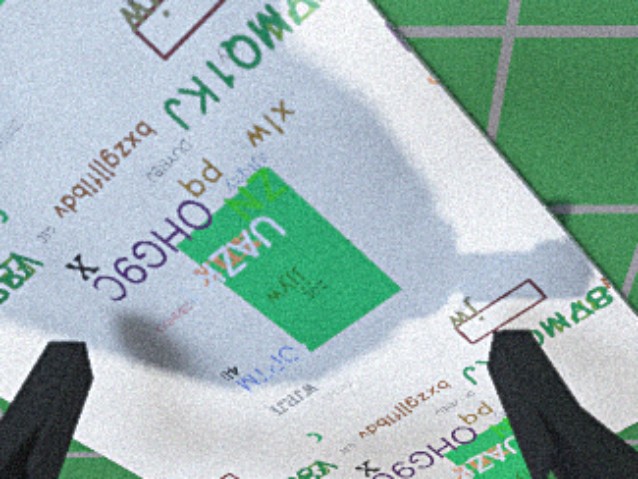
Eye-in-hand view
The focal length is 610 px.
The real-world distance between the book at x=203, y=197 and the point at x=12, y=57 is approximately 46 millimetres.
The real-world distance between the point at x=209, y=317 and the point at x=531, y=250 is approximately 79 millimetres.
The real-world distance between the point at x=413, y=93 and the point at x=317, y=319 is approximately 62 millimetres.
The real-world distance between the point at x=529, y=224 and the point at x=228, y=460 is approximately 109 millimetres.
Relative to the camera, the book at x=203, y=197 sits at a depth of 132 millimetres.
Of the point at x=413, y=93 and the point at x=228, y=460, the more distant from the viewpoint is the point at x=228, y=460.
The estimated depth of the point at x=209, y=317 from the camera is 151 millimetres.
